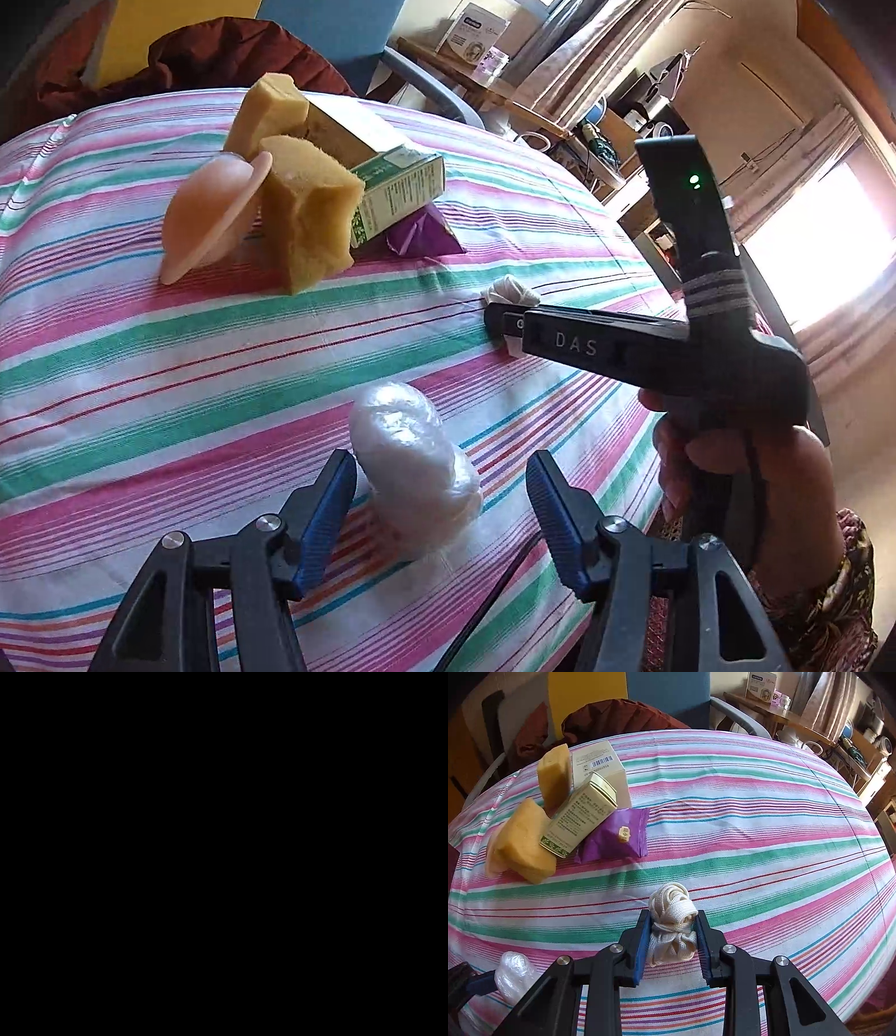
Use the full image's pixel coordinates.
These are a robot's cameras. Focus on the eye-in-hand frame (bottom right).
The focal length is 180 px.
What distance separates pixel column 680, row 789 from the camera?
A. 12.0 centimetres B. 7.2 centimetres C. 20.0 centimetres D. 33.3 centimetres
C. 20.0 centimetres
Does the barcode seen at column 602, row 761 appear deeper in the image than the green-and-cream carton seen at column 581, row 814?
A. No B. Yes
B. Yes
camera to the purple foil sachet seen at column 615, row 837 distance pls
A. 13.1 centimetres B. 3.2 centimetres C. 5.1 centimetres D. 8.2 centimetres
A. 13.1 centimetres
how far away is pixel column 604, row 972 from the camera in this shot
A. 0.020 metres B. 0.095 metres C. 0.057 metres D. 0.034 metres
C. 0.057 metres
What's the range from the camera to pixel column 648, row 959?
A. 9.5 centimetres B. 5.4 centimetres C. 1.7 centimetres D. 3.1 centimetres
A. 9.5 centimetres
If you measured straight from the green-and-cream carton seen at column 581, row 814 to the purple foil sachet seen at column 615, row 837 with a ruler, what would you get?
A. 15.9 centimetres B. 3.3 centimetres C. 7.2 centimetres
B. 3.3 centimetres
